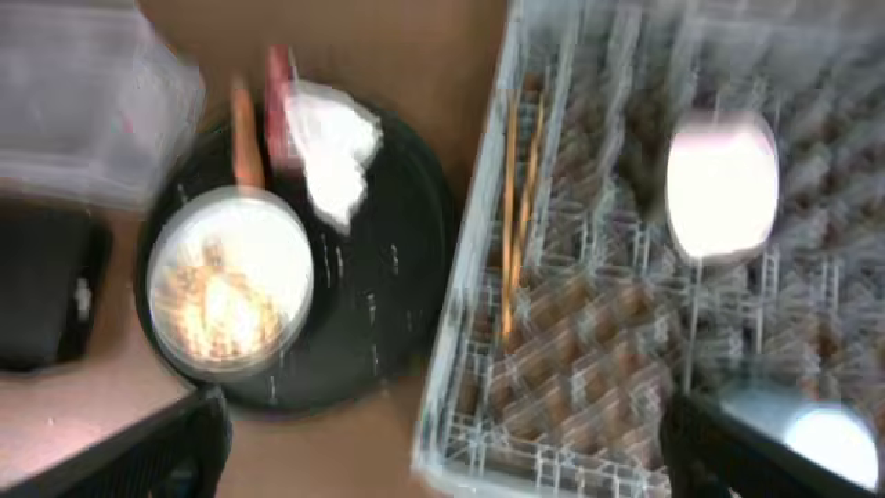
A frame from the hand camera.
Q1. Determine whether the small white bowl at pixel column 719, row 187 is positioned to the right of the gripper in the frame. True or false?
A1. true

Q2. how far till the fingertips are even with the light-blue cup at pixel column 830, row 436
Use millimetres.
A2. 165 mm

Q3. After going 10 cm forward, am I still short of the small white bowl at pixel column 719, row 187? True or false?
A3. true

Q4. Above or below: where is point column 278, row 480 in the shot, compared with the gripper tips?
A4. below

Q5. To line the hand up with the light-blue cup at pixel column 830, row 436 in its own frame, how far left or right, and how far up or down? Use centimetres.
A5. right: 28.1 cm, down: 18.5 cm

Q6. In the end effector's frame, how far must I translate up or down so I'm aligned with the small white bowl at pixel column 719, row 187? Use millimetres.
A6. down: 31 mm

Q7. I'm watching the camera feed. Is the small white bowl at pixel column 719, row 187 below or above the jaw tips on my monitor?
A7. above

